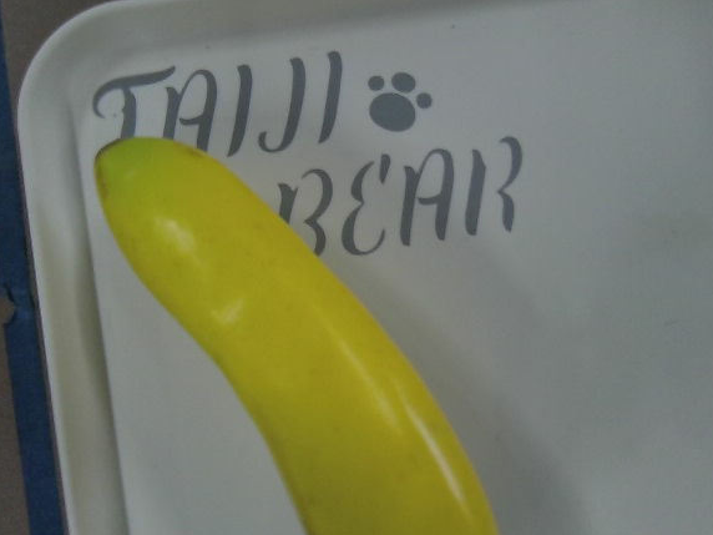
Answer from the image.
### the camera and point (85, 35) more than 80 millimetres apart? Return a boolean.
true

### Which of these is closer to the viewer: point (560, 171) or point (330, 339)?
point (330, 339)

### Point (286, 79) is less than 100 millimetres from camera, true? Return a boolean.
false

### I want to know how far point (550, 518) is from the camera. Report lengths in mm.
170 millimetres

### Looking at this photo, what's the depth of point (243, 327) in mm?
134 millimetres

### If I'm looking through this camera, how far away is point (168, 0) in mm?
175 millimetres

